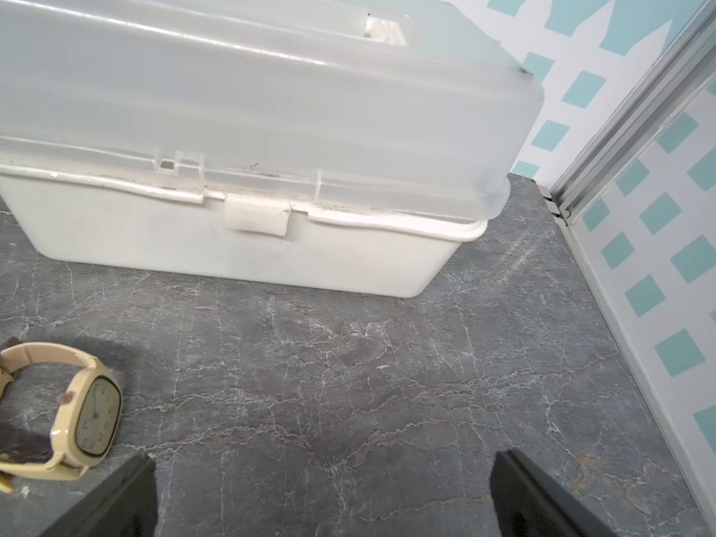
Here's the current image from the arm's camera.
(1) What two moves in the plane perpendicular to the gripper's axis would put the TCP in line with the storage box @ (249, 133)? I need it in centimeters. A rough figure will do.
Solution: left 3 cm and up 8 cm
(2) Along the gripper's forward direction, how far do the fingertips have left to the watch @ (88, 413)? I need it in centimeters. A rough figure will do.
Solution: approximately 4 cm
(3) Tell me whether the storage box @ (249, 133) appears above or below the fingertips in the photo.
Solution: above
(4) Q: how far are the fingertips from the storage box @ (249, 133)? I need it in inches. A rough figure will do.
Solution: approximately 5 in
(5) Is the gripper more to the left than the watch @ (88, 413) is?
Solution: no
